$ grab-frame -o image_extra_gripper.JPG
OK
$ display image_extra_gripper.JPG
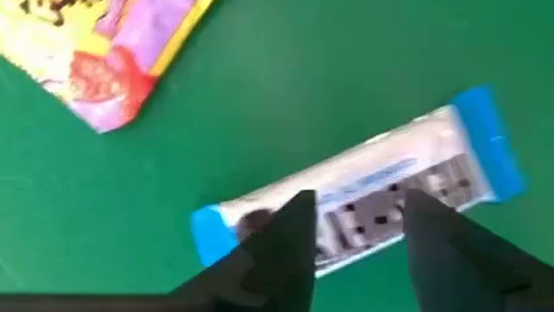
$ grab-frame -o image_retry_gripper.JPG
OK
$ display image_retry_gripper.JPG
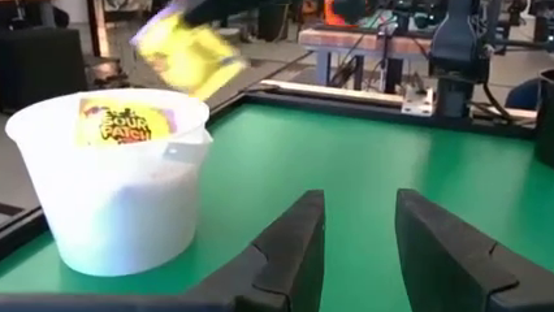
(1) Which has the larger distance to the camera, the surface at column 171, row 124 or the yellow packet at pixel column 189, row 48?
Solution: My answer is the surface at column 171, row 124.
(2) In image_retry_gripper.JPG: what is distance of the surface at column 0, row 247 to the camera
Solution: I'd say 375 millimetres.
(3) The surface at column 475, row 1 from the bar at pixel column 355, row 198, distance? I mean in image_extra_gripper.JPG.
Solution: Around 75 millimetres.
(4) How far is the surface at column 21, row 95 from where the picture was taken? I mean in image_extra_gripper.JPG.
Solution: 143 millimetres or so.
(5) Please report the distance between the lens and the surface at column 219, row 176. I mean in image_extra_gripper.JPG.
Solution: The camera is 133 millimetres from the surface at column 219, row 176.
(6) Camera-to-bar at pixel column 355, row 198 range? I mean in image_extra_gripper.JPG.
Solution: About 119 millimetres.
